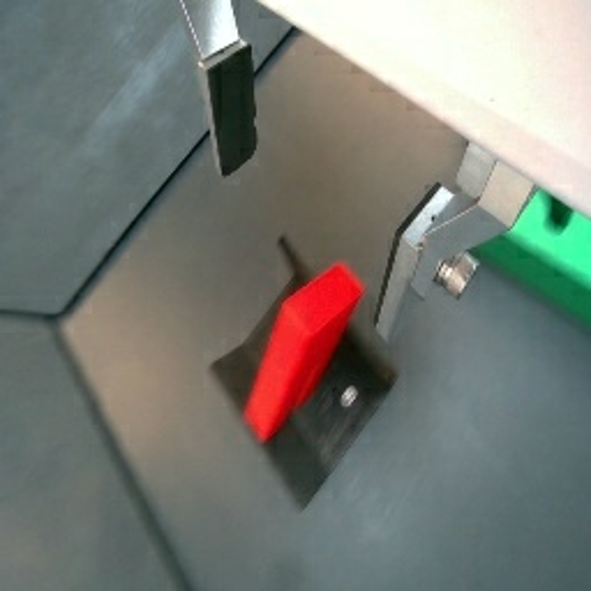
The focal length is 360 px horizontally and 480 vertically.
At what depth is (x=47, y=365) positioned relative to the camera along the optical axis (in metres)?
0.37

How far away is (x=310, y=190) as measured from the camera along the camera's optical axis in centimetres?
37.3

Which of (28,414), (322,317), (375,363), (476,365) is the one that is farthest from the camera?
(28,414)

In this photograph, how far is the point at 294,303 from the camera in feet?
0.74

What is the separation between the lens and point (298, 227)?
367 mm

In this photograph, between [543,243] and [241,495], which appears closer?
[543,243]

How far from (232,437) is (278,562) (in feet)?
0.29

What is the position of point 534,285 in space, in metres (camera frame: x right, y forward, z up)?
(0.208, 0.302, 0.006)

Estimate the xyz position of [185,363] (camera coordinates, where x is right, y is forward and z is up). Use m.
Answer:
(-0.103, 0.361, -0.052)

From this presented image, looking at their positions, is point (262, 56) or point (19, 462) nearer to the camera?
point (19, 462)

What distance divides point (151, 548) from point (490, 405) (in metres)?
0.31

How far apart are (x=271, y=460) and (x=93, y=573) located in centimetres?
16.3

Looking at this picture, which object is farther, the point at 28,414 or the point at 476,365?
the point at 28,414

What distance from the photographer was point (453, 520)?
28.8 centimetres

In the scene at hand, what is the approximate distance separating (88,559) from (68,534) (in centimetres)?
2.4

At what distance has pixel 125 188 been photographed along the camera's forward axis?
1.281ft

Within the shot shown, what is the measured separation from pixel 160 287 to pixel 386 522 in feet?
0.91

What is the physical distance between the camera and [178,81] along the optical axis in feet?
1.26

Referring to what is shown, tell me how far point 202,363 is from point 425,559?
0.773 ft

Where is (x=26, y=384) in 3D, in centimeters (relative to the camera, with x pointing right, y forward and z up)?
(-26.1, 35.4, -6.7)

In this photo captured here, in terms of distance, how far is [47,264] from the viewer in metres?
0.38

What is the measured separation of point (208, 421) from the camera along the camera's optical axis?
13.59 inches

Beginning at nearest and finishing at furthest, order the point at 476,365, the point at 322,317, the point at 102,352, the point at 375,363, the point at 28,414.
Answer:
the point at 322,317
the point at 375,363
the point at 476,365
the point at 28,414
the point at 102,352
